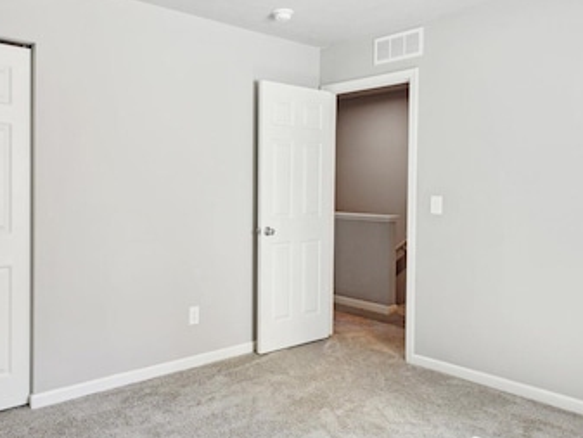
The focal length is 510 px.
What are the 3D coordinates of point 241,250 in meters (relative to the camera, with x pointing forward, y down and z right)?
(3.89, 0.23, -0.40)

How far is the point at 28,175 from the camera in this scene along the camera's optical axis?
2.74m

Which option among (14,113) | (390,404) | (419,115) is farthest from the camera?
(419,115)

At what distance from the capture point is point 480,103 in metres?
3.53

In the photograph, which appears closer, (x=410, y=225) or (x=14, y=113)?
(x=14, y=113)

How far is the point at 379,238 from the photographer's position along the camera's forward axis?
5.37 m

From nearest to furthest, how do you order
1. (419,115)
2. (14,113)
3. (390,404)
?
(14,113) → (390,404) → (419,115)

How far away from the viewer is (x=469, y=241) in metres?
3.64

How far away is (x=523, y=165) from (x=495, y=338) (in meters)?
1.12

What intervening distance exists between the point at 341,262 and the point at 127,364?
295 centimetres

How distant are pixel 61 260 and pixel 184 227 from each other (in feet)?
2.90

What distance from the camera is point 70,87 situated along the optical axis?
2.84 metres

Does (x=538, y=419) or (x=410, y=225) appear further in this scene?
(x=410, y=225)

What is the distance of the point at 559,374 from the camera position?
3.29 metres

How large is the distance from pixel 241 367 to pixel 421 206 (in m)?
1.74

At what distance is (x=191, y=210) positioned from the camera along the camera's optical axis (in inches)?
139

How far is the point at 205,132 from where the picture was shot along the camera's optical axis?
140 inches

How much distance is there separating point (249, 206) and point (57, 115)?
160 centimetres

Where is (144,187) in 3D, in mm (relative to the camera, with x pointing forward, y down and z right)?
(3240, -206, -971)

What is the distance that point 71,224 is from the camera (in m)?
2.90

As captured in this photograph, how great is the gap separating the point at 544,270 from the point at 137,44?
2.88 m

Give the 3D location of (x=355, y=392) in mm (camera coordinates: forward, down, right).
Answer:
(3330, 1073, 376)
